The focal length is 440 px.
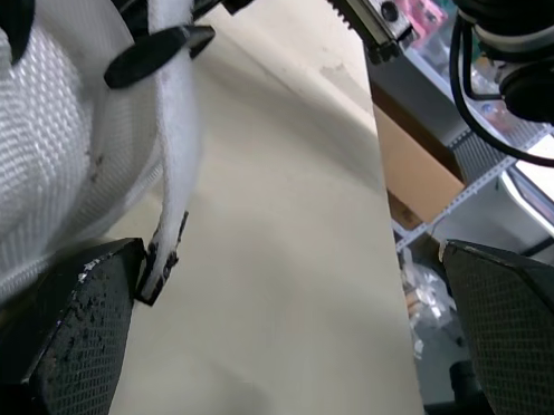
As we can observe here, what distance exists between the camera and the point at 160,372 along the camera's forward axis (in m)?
0.092

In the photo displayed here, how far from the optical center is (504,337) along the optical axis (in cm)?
7.7

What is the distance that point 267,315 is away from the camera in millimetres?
127

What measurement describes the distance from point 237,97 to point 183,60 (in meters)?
0.143

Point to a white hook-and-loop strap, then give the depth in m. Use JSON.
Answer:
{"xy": [178, 129], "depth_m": 0.082}

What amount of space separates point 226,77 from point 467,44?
0.150 m

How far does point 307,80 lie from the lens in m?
0.310

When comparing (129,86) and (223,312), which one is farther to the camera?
(223,312)

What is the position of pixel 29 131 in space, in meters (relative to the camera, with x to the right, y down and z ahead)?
(-0.035, -0.011, 0.060)

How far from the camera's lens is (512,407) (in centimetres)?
7.4

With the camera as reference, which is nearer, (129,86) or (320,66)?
(129,86)

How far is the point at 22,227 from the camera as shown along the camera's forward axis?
0.063 m

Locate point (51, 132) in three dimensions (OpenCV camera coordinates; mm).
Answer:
(-33, -11, 63)

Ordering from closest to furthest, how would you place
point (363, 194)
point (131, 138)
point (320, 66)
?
1. point (131, 138)
2. point (363, 194)
3. point (320, 66)

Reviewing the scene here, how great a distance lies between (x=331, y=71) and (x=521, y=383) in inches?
12.84

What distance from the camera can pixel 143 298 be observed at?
3.88 inches

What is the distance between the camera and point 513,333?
0.245 ft
